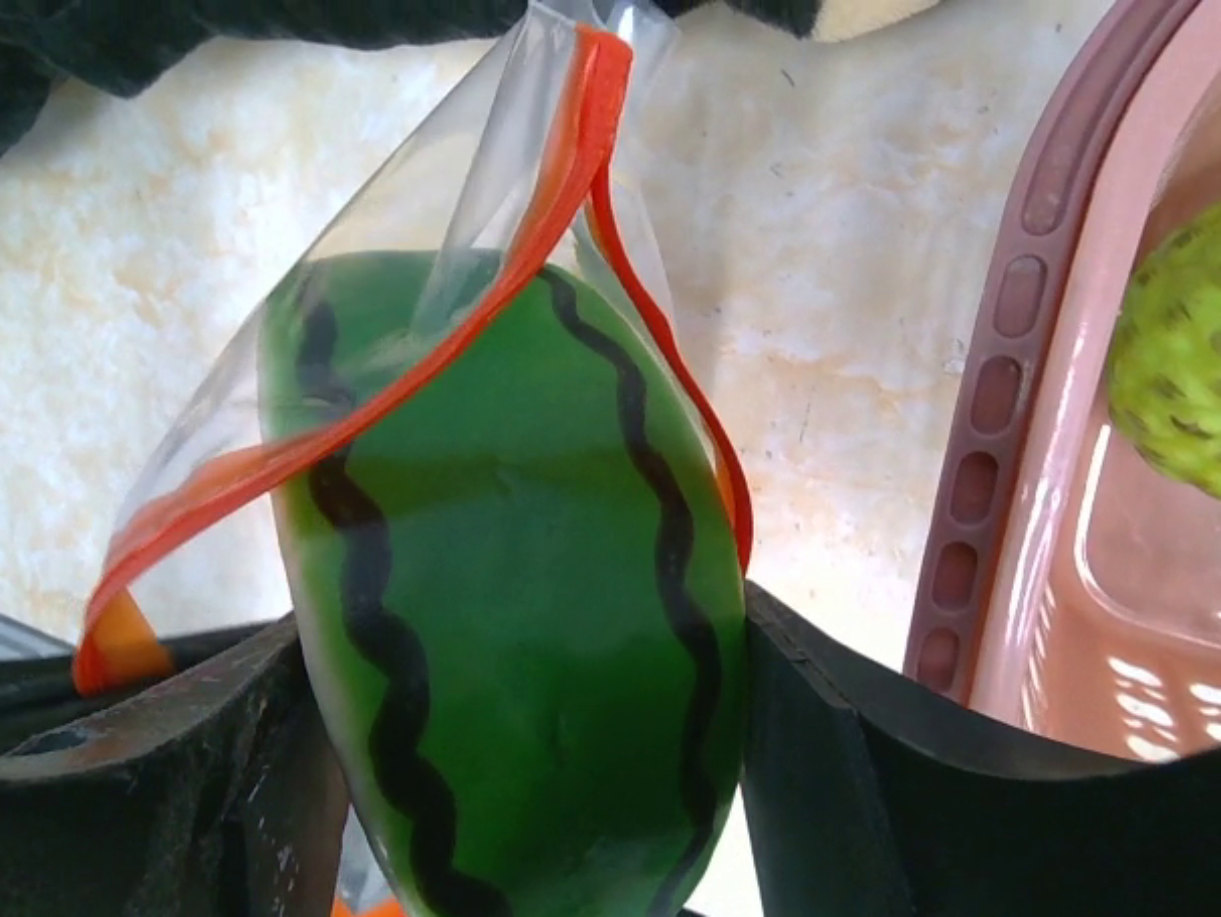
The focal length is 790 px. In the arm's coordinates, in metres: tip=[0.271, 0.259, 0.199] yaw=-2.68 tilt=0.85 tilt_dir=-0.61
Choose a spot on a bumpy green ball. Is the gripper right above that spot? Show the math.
Bumpy green ball: at (1165, 353)
Where the gripper would land: (785, 478)
Offset right in the picture ≈ 0.108 m
Offset up in the picture ≈ 0.048 m
Picture right, in the arm's axes = (cos(yaw), sin(yaw)) = (cos(-2.68), sin(-2.68)) = (-0.895, -0.445)
Picture up, in the arm's axes = (-sin(yaw), cos(yaw)) = (0.445, -0.895)
Move = offset right × picture right + offset up × picture up = 0.108 × (-0.895, -0.445) + 0.048 × (0.445, -0.895) = (-0.075, -0.091) m
New position = tip + move = (0.271, 0.259) + (-0.075, -0.091) = (0.196, 0.168) m
Distance to move = √((-0.075)² + (-0.091)²) = 0.118 m
Lined up (within 0.02 m)? 0.118 ≥ 0.02, so no
